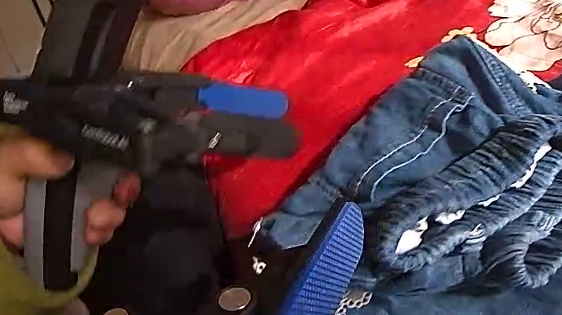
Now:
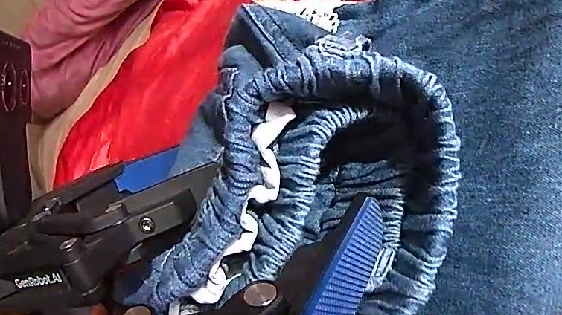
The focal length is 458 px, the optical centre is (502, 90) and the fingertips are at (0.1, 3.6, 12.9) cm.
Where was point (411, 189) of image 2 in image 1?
out of view
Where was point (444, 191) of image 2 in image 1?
out of view
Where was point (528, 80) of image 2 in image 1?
out of view
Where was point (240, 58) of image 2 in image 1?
[466, 87]
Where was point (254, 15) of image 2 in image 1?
[484, 56]
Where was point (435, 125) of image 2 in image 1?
out of view
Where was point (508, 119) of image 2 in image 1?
out of view
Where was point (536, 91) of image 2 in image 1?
out of view
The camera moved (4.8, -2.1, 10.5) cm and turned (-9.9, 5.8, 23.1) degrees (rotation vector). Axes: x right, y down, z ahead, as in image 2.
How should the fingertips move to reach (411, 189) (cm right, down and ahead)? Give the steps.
In image 1: out of view, so can't triangulate
Depth ~ 11.2 cm
Right of the camera = (x - centre x) * depth / focal length = (411 - 502) * 11.2 / 458 = -2.2 cm
Down from the camera = (y - centre y) * depth / focal length = (189 - 90) * 11.2 / 458 = 2.4 cm
Offset = (right, down, depth) - fingertips = (-2.2, 2.4, 11.2) - (0.1, 3.6, 12.9) = (-2.3, -1.2, -1.7) cm
Between the fingers? maybe
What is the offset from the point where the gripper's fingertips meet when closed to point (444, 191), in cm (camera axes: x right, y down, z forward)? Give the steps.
In image 1: out of view, so can't triangulate
Depth ~ 11.0 cm
Right of the camera = (x - centre x) * depth / focal length = (444 - 502) * 11.0 / 458 = -1.4 cm
Down from the camera = (y - centre y) * depth / focal length = (191 - 90) * 11.0 / 458 = 2.4 cm
Offset = (right, down, depth) - fingertips = (-1.4, 2.4, 11.0) - (0.1, 3.6, 12.9) = (-1.5, -1.2, -1.9) cm
Between the fingers? maybe
